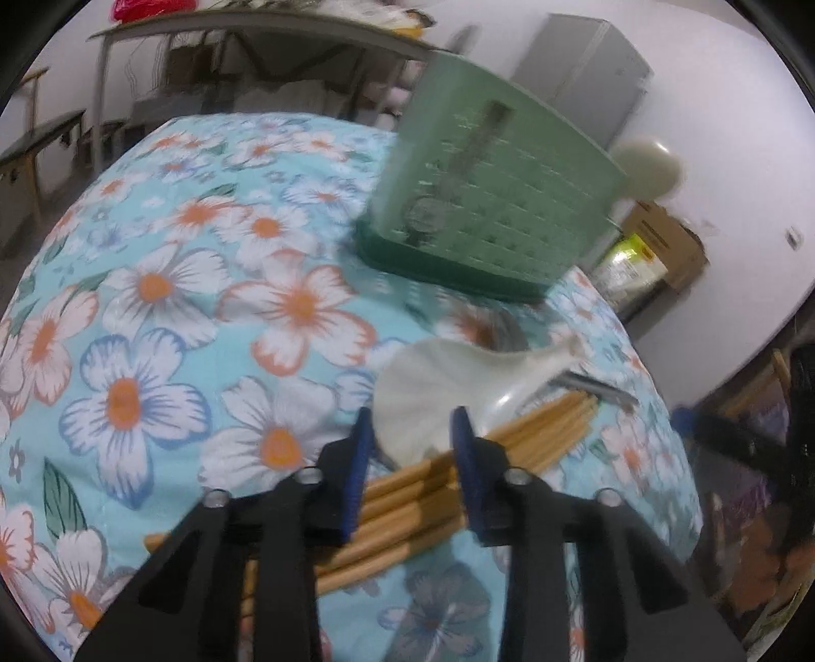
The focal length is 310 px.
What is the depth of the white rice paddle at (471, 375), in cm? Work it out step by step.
True size ≈ 4.7 cm
Edge pixels: (458, 340), (492, 429)
Size in the image = √((492 - 458)² + (429 - 340)²) = 95 px
Distance from the camera = focal length · true size / size in the image = 310 · 4.7 / 95 = 15.3 cm
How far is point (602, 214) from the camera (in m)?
0.177
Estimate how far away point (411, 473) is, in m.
0.110
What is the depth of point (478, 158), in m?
0.141
